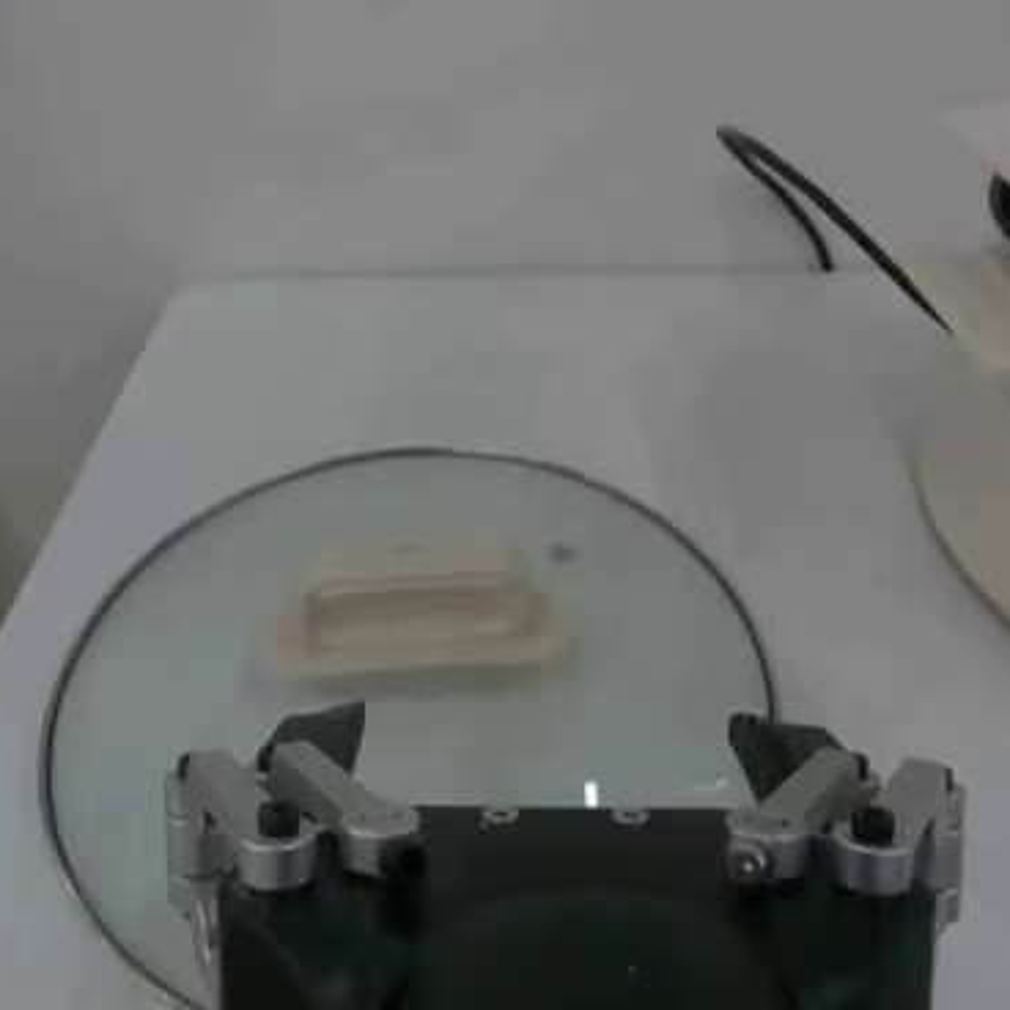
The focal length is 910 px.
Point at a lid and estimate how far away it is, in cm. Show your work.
Location: (451, 588)
Edge pixels: (44, 809), (712, 566)
Span in pixels = √((712 - 44)² + (809 - 566)²) = 711 px
True span ≈ 27.1 cm
Depth = focal length · true span / span in pixels = 910 · 27.1 / 711 = 34.7 cm
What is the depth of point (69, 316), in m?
0.580
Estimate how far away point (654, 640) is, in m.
0.360
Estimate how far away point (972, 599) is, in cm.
38.9
